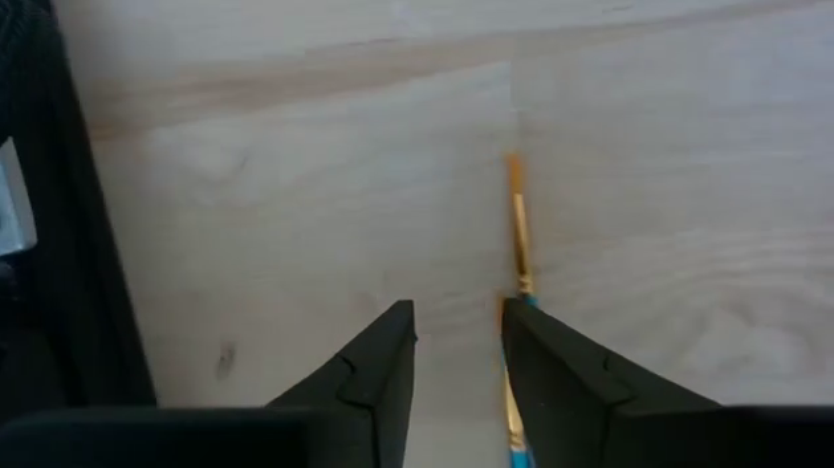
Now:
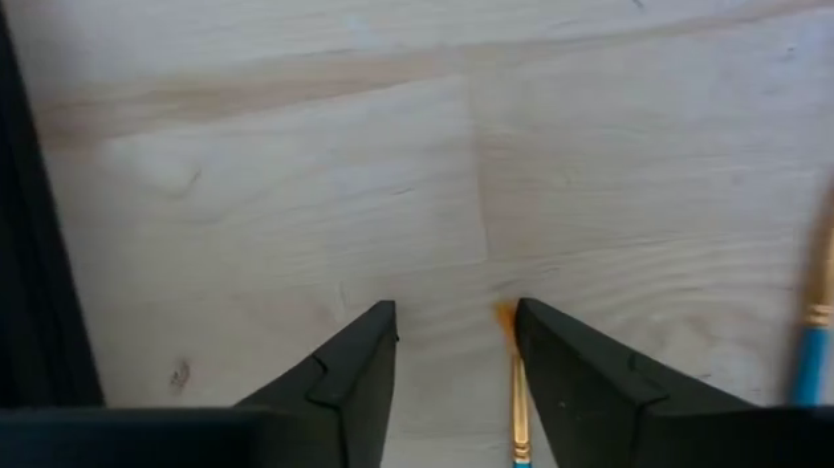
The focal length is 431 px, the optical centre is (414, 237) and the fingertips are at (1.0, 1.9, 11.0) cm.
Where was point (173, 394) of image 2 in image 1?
[220, 378]
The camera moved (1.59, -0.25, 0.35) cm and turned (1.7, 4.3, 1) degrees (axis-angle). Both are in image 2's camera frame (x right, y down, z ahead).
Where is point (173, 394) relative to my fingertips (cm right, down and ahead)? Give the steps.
Same point in image 1: (220, 378)
Lens distortion: small
Without the rotation = (220, 378) rotated by (-1.7, -4.3, -1) degrees = (180, 402)
Shift in y = 402 - 394 = 8 px, too small to triangulate
Depth ≈ 12.4 cm
Right of the camera = (x - centre x) * depth / focal length = (173 - 414) * 12.4 / 431 = -6.9 cm
Down from the camera = (y - centre y) * depth / focal length = (394 - 237) * 12.4 / 431 = 4.5 cm
Offset = (right, down, depth) - fingertips = (-6.9, 4.5, 12.4) - (1.0, 1.9, 11.0) = (-7.9, 2.6, 1.4) cm
Between the fingers? no
